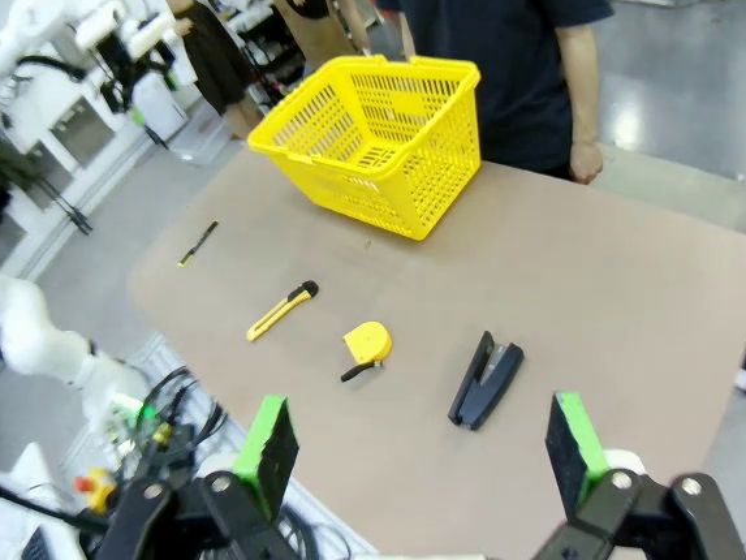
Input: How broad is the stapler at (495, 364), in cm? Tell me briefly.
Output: The true width of the stapler at (495, 364) is 5.2 centimetres.
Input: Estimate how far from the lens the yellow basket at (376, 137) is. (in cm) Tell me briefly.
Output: Along the camera's viewing axis, the yellow basket at (376, 137) is 94.2 centimetres out.
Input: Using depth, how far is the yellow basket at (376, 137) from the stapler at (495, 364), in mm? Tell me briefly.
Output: The estimated distance from the stapler at (495, 364) to the yellow basket at (376, 137) is 560 millimetres.
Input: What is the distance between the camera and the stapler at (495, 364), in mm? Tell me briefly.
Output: The range from the camera to the stapler at (495, 364) is 571 millimetres.
